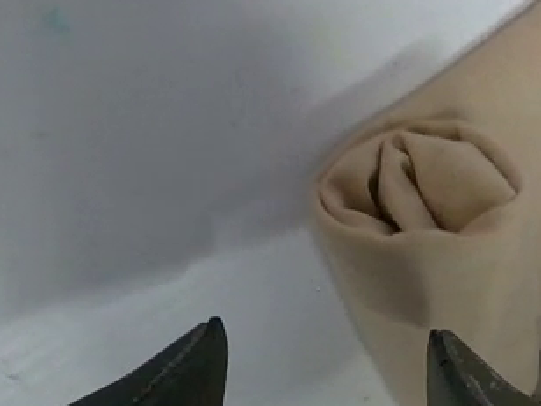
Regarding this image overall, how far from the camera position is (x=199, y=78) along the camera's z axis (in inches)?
6.04

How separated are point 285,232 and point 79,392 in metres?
0.07

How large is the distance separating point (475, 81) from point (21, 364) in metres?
0.13

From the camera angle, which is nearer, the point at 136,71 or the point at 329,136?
the point at 136,71

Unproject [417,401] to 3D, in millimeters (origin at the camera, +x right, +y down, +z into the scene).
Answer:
(46, 62, 208)

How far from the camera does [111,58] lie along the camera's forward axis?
0.14m

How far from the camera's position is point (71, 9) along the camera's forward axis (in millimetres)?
139

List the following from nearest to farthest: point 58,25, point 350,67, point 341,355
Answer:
point 58,25, point 350,67, point 341,355

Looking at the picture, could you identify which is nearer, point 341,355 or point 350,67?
point 350,67

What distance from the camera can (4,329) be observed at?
0.16 metres

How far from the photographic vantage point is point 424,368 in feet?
0.63

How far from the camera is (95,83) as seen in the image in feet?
0.48

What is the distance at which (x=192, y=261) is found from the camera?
6.71 inches

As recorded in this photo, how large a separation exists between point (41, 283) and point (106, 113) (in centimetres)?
4.1

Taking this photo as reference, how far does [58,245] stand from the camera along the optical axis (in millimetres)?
157

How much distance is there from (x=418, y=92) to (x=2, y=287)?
0.355 feet

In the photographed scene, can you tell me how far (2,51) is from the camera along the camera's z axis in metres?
0.14

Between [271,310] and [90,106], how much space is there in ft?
0.24

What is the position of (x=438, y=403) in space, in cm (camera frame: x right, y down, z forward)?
(3.2, 3.8, 12.6)

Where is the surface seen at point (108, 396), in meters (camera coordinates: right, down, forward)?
(-0.024, 0.029, 0.102)

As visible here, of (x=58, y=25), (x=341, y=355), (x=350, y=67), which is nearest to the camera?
(x=58, y=25)

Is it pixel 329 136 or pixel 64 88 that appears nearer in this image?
pixel 64 88

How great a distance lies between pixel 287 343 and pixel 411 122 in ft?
0.23
